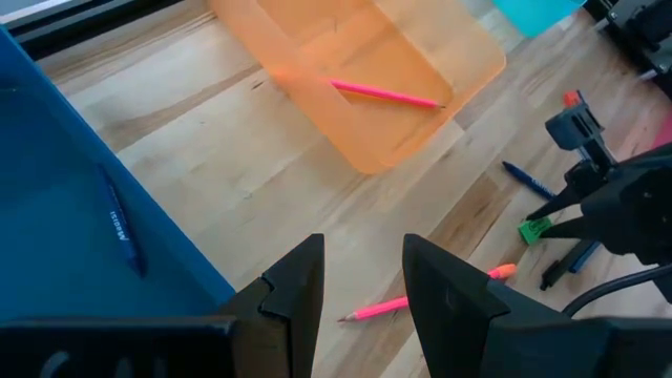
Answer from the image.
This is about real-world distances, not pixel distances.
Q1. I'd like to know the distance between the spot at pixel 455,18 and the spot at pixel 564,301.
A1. 31.8 cm

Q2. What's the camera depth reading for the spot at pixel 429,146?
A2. 36.2 cm

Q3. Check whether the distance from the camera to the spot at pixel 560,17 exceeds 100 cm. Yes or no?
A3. No

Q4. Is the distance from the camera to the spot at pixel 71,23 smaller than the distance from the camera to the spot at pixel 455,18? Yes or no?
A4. Yes

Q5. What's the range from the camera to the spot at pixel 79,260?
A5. 23.2 cm

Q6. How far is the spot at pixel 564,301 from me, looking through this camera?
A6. 35.4 cm

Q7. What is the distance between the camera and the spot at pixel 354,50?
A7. 36.9 cm

